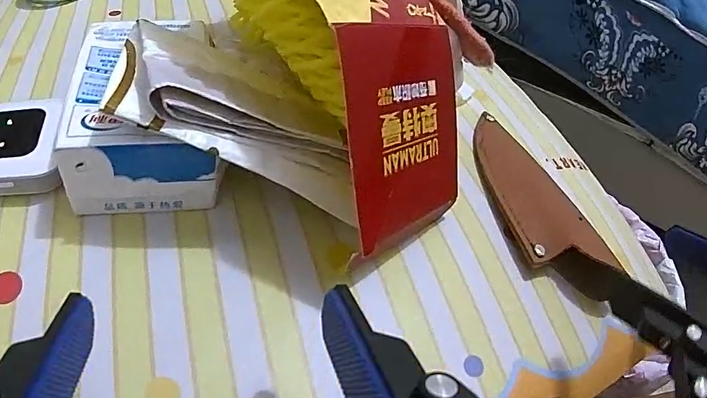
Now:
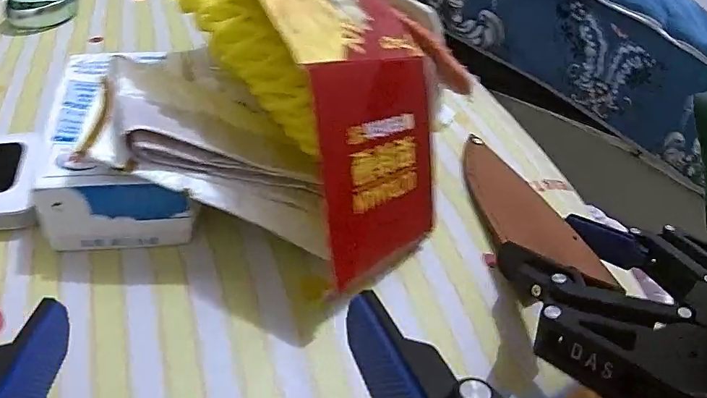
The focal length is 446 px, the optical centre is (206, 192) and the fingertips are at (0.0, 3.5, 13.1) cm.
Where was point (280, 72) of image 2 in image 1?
[308, 32]
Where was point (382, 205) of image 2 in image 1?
[408, 169]
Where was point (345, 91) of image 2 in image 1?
[372, 53]
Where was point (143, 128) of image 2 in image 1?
[171, 85]
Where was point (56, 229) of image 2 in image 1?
[79, 192]
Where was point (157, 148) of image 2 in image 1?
[184, 106]
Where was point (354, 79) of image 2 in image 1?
[381, 42]
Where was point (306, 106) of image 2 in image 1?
[333, 66]
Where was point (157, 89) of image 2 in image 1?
[182, 51]
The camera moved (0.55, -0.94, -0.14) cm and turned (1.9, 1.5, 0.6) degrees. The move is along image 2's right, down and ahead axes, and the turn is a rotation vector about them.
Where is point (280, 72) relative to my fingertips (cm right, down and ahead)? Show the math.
In image 1: (308, 32)
Lens distortion: too large to triangulate
Depth ≈ 15.2 cm
Right of the camera ≈ 2.6 cm
Down from the camera ≈ -4.3 cm
Offset = (right, down, depth) − fingertips = (2.6, -4.3, 15.2) − (0.0, 3.5, 13.1) = (2.6, -7.8, 2.1) cm
Is that point where the fingertips would close? no
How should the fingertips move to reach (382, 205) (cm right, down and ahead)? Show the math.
In image 1: (408, 169)
Lens distortion: too large to triangulate
Depth ≈ 16.4 cm
Right of the camera ≈ 6.8 cm
Down from the camera ≈ 0.5 cm
Offset = (right, down, depth) − fingertips = (6.8, 0.5, 16.4) − (0.0, 3.5, 13.1) = (6.8, -3.0, 3.3) cm
Is that point where the fingertips would close? no
